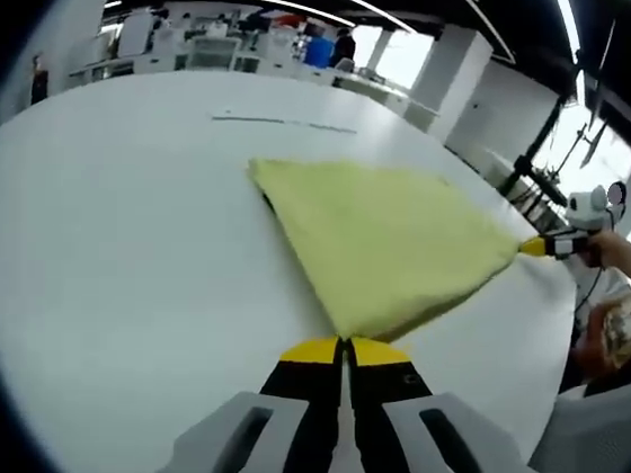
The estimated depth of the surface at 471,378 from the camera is 133 mm.
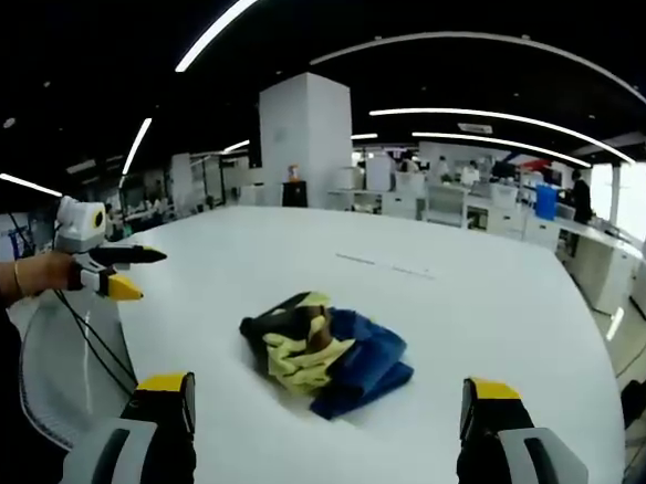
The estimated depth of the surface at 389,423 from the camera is 184 mm.
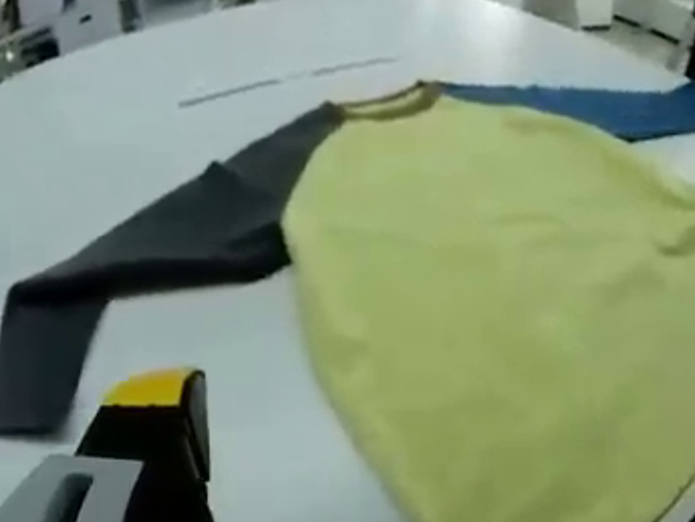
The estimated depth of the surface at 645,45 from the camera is 3142 mm.
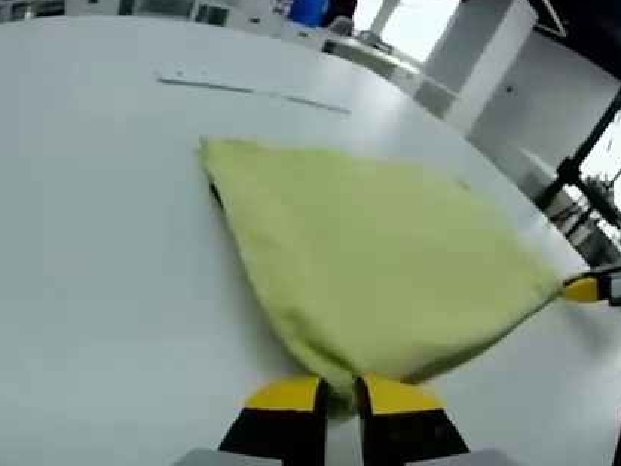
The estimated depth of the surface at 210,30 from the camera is 667 mm.
